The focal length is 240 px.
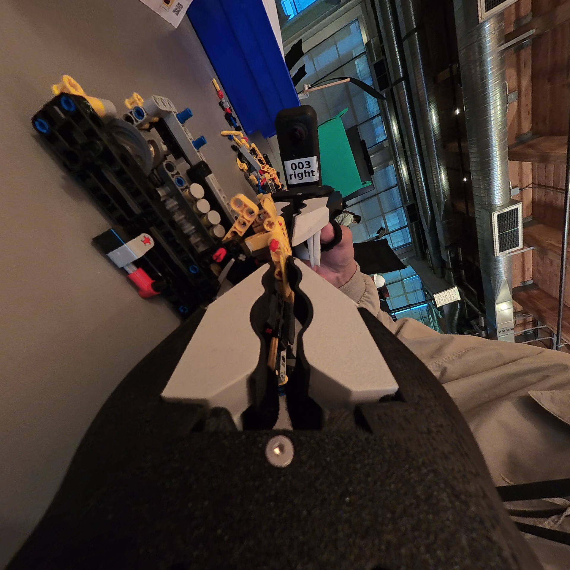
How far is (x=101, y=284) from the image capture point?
0.106 m

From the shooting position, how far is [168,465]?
0.156 ft

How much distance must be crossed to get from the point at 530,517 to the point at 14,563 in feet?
1.415

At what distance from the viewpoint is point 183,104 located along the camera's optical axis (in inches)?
9.39

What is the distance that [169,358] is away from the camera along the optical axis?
0.243 ft

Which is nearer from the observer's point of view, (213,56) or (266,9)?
(213,56)

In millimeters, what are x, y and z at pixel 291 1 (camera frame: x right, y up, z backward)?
(136, 5541, -4672)

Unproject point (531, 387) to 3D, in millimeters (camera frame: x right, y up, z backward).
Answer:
(358, -149, -348)

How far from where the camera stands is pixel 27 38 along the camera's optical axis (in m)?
0.112

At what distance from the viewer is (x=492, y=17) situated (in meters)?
2.337

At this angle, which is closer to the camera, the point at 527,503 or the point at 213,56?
the point at 527,503

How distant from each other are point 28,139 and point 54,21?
91mm

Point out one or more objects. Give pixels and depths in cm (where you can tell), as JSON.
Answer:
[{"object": "slim yellow-and-black brick assembly", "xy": [279, 296]}, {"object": "blue bin", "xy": [243, 61], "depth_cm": 36.1}]

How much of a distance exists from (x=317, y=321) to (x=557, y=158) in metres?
4.148

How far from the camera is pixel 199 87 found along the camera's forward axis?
11.43 inches

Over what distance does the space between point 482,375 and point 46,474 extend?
0.509 m

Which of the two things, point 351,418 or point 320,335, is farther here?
point 320,335

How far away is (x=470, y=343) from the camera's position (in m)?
0.440
